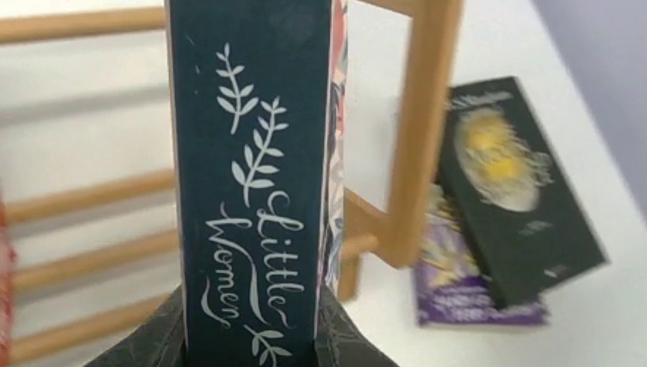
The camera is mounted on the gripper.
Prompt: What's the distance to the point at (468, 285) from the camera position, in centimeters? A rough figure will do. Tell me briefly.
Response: The distance between the lens and the point at (468, 285) is 58 centimeters.

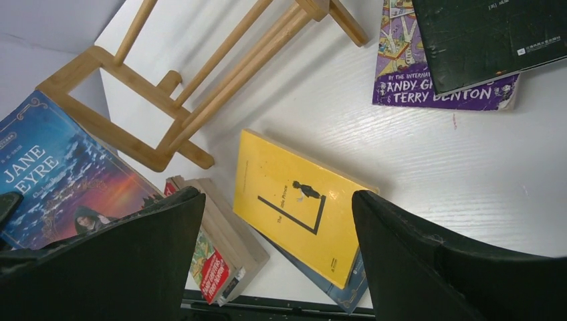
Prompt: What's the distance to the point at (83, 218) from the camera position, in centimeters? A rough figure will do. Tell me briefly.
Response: The distance between the lens and the point at (83, 218) is 34 centimeters.

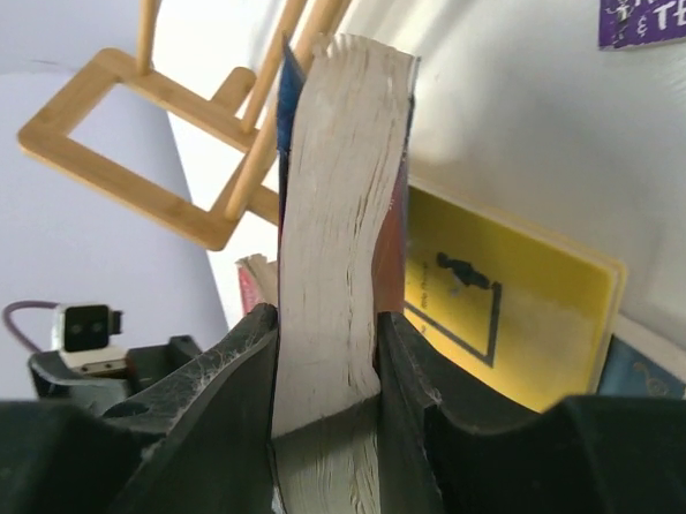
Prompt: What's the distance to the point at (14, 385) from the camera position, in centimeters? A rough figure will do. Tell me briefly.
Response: The distance between the lens and the point at (14, 385) is 74 centimeters.

